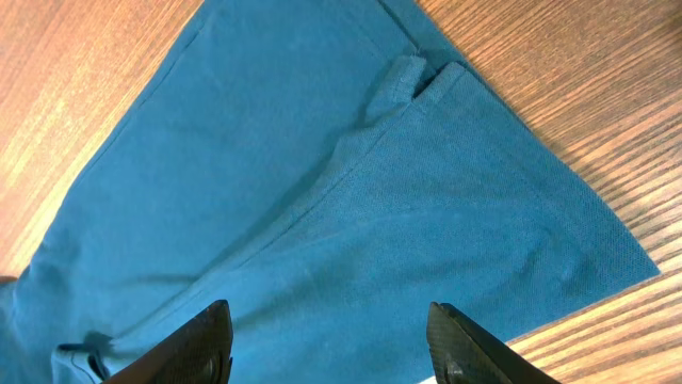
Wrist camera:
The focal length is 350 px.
The blue cloth at (318, 185) lies roughly 164 mm from the fingertips.
